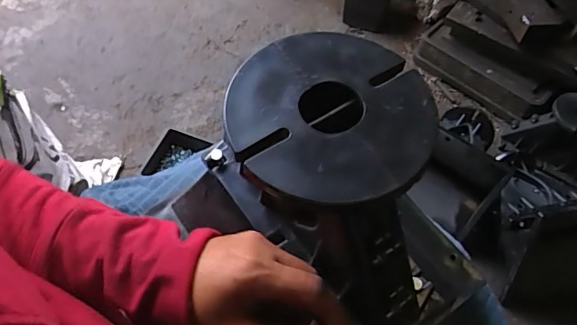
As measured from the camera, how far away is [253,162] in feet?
0.802

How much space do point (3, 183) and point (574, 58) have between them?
1.189m

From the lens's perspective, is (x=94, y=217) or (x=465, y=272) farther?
(x=465, y=272)

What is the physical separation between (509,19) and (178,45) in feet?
2.691

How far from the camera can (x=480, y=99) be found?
1.176 metres

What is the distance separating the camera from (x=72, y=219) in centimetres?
33.3

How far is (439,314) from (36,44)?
3.949ft

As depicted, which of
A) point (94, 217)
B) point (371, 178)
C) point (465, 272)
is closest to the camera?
point (371, 178)

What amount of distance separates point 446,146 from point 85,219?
67.9 centimetres

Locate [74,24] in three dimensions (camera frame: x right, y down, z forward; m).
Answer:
(-0.580, -0.373, 1.273)

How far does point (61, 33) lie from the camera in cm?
124.6

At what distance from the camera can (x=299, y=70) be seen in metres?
0.275

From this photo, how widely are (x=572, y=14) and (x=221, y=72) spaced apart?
866mm

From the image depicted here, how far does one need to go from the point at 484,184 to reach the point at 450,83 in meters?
0.440

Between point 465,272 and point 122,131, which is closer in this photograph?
point 465,272

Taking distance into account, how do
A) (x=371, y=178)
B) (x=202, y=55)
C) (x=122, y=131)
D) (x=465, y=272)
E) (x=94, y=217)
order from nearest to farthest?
(x=371, y=178) < (x=94, y=217) < (x=465, y=272) < (x=122, y=131) < (x=202, y=55)

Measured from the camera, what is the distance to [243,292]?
294 mm

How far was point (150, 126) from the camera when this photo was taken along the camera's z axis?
1091mm

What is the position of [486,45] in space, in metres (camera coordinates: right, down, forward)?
(0.486, -0.289, 1.158)

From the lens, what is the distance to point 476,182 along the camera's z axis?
0.880 meters

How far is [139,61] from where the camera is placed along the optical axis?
3.946 ft

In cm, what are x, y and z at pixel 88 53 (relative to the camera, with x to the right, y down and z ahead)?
(-51.7, -28.1, 121.5)

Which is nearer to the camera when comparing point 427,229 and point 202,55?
point 427,229
